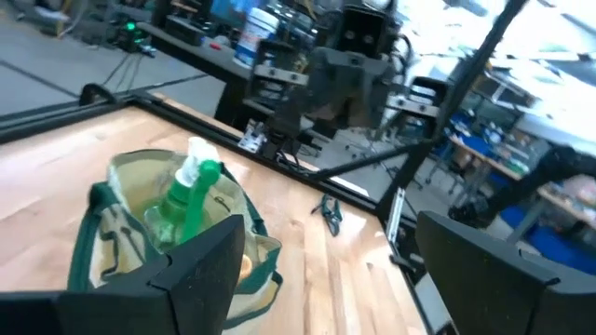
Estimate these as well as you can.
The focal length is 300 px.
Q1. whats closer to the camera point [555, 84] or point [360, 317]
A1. point [360, 317]

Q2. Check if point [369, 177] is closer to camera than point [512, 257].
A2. nope

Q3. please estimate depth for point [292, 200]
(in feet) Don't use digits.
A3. two feet

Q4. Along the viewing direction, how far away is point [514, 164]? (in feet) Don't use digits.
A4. fourteen feet

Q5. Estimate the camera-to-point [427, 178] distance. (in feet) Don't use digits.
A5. seventeen feet

